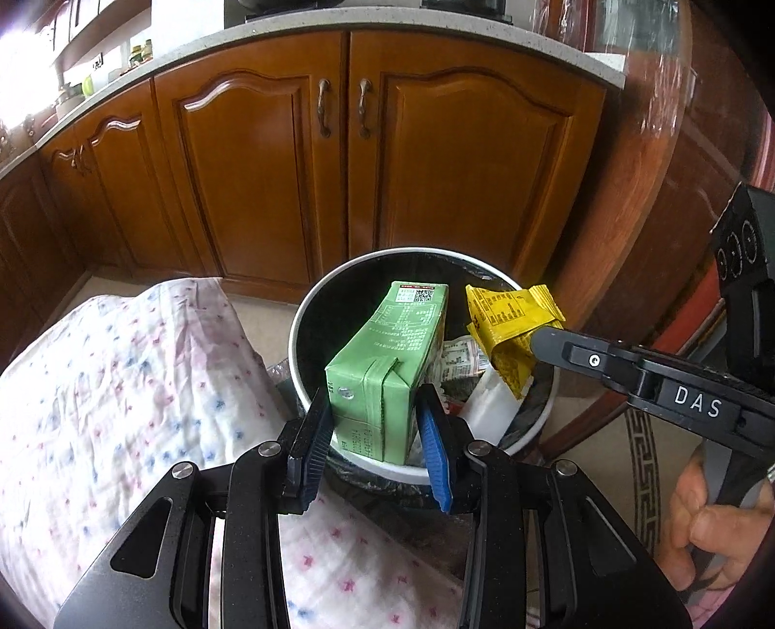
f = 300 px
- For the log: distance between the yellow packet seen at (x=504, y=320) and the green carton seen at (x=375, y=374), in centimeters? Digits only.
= 8.9
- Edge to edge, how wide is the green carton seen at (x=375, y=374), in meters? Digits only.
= 0.032
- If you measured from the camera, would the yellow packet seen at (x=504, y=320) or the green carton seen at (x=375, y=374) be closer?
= green carton
